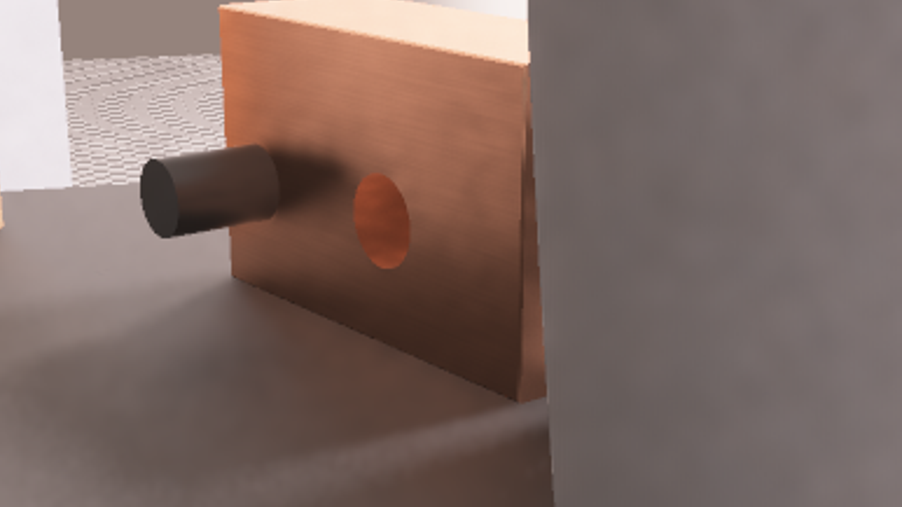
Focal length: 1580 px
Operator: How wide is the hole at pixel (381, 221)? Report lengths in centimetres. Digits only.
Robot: 2.0
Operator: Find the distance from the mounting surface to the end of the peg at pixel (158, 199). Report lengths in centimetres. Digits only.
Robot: 2.6
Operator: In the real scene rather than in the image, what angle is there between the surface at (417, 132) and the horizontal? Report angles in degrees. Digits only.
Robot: 90
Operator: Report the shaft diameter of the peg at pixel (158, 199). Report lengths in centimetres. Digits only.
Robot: 1.8
